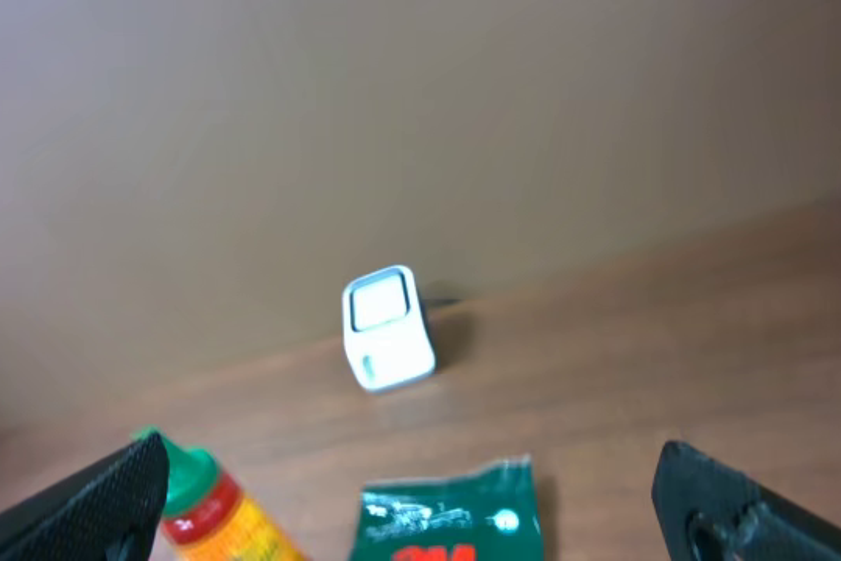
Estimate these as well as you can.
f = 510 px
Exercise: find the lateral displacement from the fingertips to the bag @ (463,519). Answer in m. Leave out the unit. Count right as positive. 0.035
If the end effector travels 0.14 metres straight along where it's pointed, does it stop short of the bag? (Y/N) Y
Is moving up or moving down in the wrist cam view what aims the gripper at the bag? down
